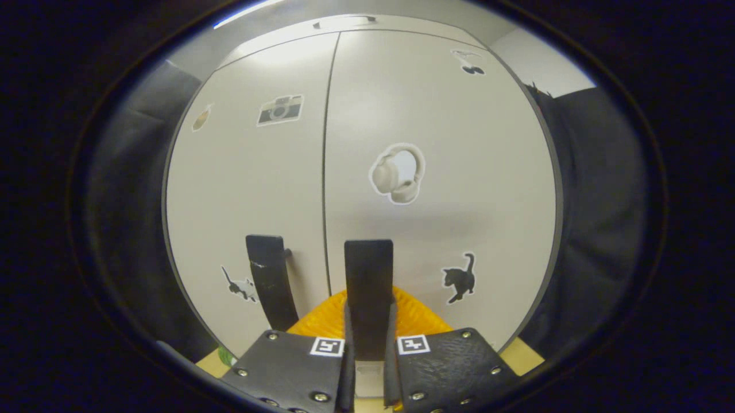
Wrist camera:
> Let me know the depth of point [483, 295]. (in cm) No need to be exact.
It's roughly 15 centimeters from the lens.
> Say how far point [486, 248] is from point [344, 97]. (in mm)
I get 221 millimeters.
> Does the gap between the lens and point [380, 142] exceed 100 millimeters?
yes
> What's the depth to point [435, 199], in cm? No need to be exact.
It's 15 centimeters away.
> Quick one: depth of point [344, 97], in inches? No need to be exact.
About 6 inches from the camera.
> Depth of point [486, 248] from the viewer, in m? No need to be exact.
That's 0.15 meters.
